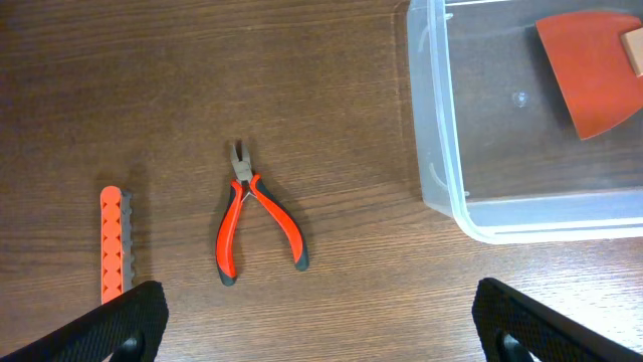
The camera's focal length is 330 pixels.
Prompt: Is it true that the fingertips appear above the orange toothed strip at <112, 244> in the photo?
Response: No.

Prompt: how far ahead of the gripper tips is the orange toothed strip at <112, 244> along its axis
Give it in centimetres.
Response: About 12.7 cm along the axis.

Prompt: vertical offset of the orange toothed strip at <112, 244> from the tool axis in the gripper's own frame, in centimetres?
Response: The up/down offset of the orange toothed strip at <112, 244> from the tool axis, in the tool frame, is 7.8 cm down.

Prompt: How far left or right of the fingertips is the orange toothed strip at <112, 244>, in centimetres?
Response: For the orange toothed strip at <112, 244>: 15.8 cm left.

